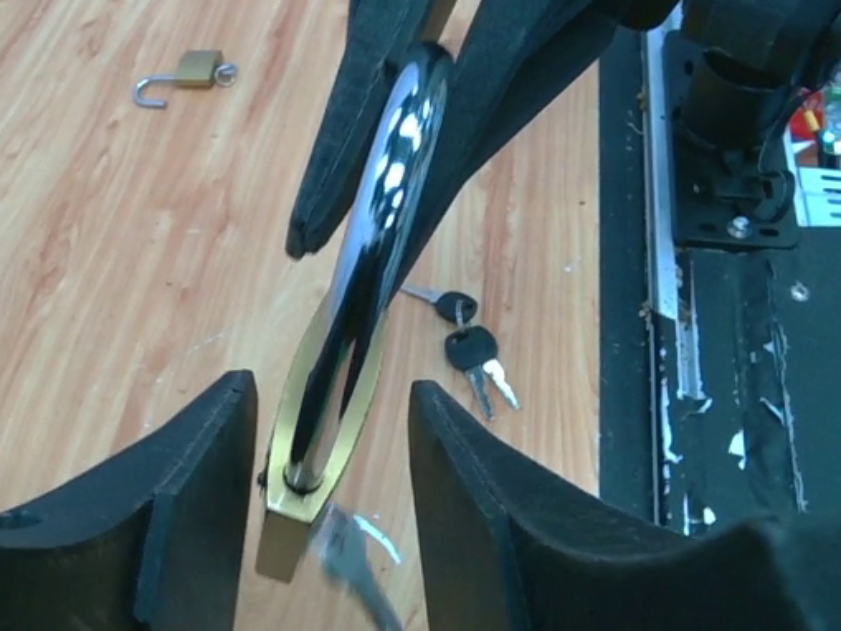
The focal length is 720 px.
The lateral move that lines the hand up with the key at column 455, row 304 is 3 inches to the right.
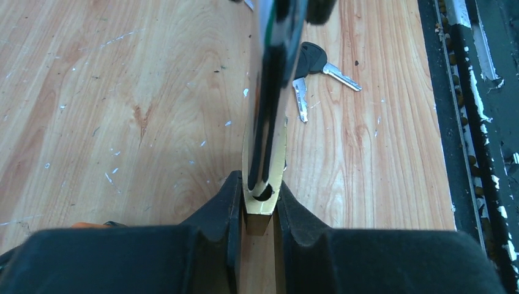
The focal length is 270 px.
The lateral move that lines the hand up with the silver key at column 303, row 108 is 1 inch to the right.
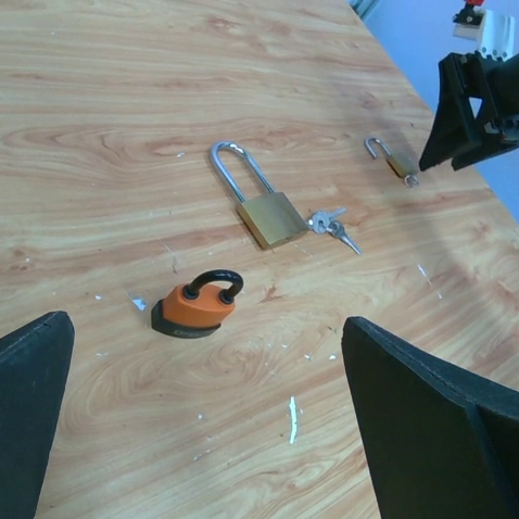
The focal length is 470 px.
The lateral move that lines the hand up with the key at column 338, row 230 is 5 inches to the right.
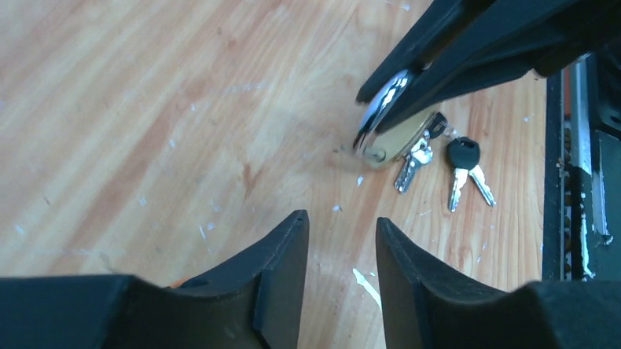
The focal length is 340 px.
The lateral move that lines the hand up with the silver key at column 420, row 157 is 2 inches to the right.
